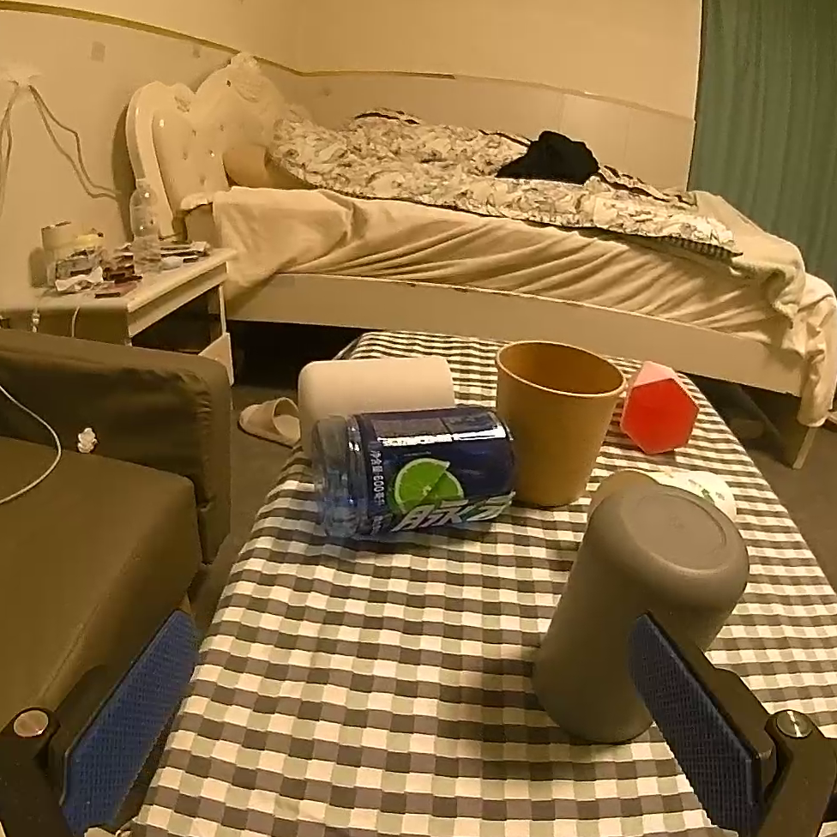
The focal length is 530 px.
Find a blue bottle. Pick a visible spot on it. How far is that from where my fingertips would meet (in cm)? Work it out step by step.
Where the fingertips would meet: pixel (408, 600), depth ≈ 13.1 cm
Blue bottle: pixel (427, 468), depth ≈ 28.2 cm
Ahead = object depth - fingertip depth = 28.2 - 13.1 = 15.1 cm
Right of the fingertips ≈ 1.0 cm
Down from the fingertips ≈ -3.2 cm
Straight-line distance = sqrt(ahead^2 + right^2 + down^2) = sqrt(15.1^2 + 1.0^2 + (-3.2)^2) = 15.5 cm
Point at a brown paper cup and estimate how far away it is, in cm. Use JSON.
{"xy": [550, 449], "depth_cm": 31.9}
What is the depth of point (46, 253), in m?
0.88
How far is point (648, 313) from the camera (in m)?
1.24
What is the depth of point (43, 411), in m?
0.70
